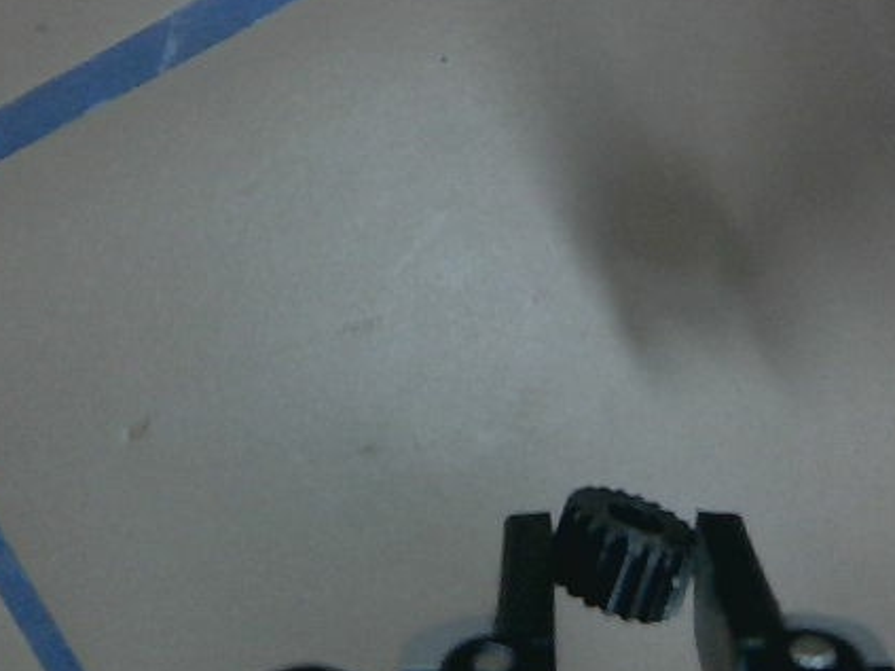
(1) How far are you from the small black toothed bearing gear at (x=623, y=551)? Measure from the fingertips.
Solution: It measures 0.6 in.
